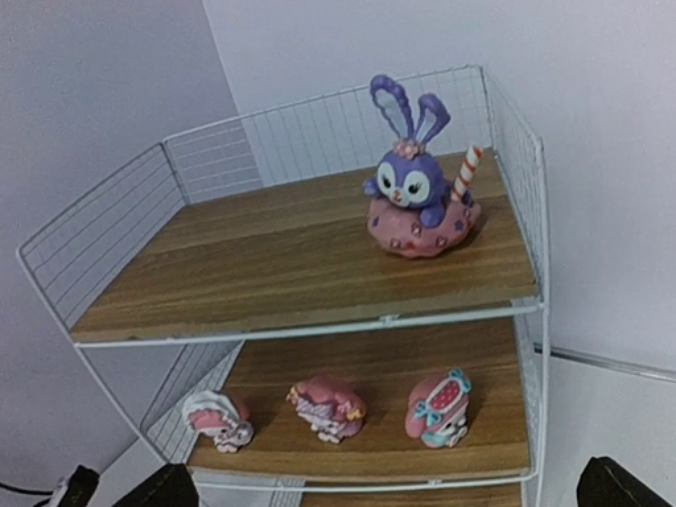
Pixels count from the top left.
Question: Determine the physical width of the toy @ (439, 402).
Answer: Somewhere near 1.6 inches.

Question: Please report the distance between the lens and the purple long-eared bunny.
Answer: 8.2 inches.

Question: Camera distance of the toy @ (439, 402)?
Answer: Its depth is about 11.3 inches.

